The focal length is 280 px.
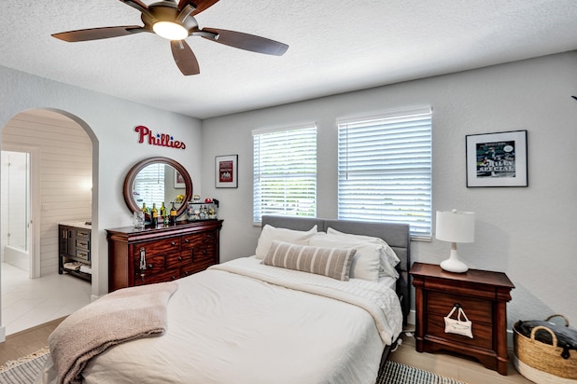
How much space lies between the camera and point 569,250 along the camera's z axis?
2.39m

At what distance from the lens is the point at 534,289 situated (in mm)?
2506

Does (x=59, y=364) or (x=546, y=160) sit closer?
(x=59, y=364)

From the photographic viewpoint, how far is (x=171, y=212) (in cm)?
410

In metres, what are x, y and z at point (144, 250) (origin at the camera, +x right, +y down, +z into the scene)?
(-1.71, 0.69, 3.33)

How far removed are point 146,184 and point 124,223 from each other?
59 centimetres

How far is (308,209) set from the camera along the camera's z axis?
369 centimetres

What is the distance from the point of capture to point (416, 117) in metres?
3.01

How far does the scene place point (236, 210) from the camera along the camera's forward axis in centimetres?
432

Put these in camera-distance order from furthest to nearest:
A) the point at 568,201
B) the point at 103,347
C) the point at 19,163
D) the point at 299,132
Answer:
the point at 19,163 → the point at 299,132 → the point at 568,201 → the point at 103,347

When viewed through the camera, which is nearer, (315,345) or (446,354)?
(315,345)

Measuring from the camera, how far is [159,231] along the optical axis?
11.4 feet

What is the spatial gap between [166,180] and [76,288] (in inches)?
79.9

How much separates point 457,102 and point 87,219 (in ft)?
19.8

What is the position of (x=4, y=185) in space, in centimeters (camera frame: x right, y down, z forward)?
(-507, -13, 498)

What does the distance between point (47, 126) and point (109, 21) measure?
3804 millimetres

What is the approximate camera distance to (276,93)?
3.44 meters

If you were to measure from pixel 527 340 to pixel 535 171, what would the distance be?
139cm

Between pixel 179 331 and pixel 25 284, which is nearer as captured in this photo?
pixel 179 331

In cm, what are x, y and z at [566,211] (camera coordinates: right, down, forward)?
(232, 16, 240)

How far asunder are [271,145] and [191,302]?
2486 mm

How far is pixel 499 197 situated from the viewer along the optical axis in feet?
8.66

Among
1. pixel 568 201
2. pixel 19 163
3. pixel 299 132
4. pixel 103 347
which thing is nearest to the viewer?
pixel 103 347
